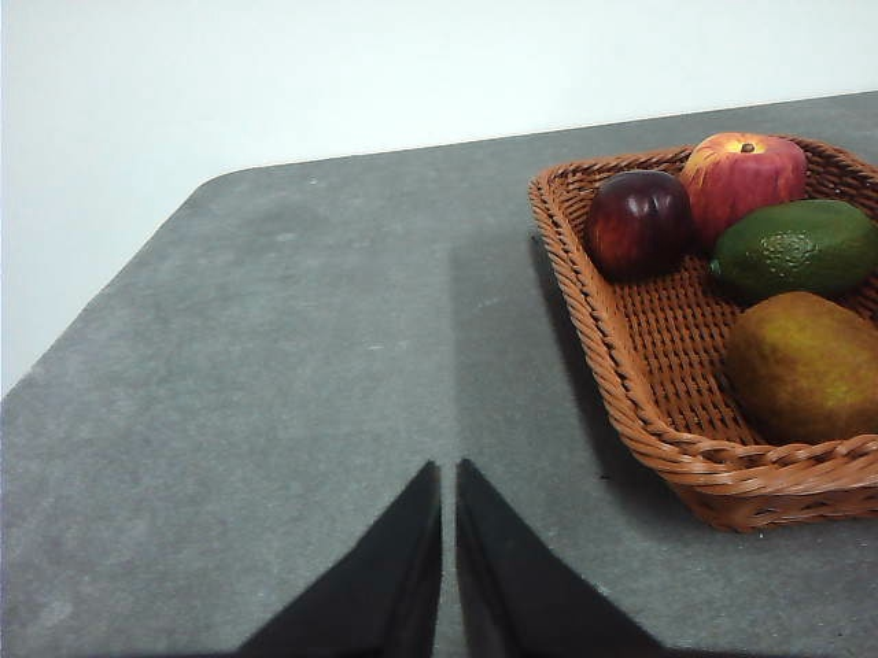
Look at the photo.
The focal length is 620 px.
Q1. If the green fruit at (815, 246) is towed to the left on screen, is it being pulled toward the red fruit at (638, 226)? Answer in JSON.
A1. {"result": "yes"}

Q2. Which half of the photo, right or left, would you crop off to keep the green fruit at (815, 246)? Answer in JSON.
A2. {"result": "left"}

